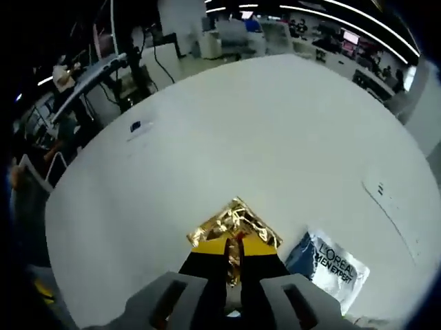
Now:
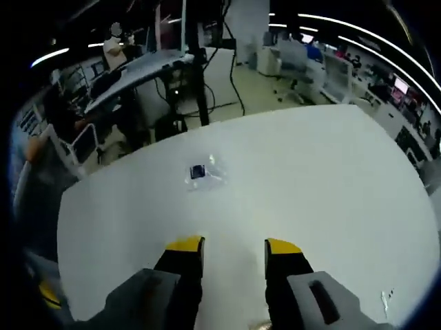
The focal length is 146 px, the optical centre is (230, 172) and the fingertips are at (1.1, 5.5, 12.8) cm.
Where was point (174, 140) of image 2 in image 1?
[120, 117]
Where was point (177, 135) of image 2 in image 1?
[122, 114]
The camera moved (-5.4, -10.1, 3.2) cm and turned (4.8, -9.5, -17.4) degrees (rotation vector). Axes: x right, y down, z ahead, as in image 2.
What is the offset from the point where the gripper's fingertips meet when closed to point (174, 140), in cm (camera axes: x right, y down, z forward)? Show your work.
In image 1: (120, 117)
Lens distortion: too large to triangulate
Estimated depth: about 25.8 cm
Right of the camera: about -10.5 cm
Down from the camera: about -6.1 cm
Offset = (right, down, depth) - fingertips = (-10.5, -6.1, 25.8) - (1.1, 5.5, 12.8) = (-11.6, -11.6, 13.0) cm
Between the fingers? no
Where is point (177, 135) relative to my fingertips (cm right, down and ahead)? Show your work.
In image 1: (122, 114)
Lens distortion: too large to triangulate
Estimated depth: about 26.6 cm
Right of the camera: about -10.3 cm
Down from the camera: about -7.2 cm
Offset = (right, down, depth) - fingertips = (-10.3, -7.2, 26.6) - (1.1, 5.5, 12.8) = (-11.4, -12.7, 13.8) cm
Between the fingers? no
